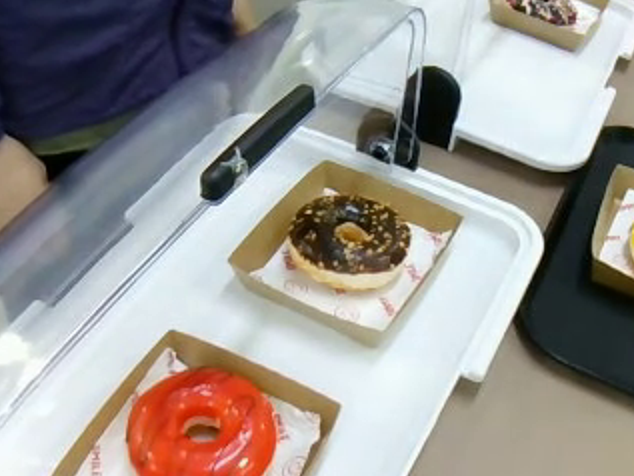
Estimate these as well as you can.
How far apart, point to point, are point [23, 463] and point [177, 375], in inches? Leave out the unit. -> 4.8
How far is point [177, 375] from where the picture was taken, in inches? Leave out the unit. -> 17.8
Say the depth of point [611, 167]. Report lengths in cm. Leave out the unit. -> 68.8
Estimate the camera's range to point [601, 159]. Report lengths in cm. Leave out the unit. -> 69.6
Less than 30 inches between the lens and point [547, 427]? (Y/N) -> Y
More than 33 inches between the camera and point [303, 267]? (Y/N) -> N
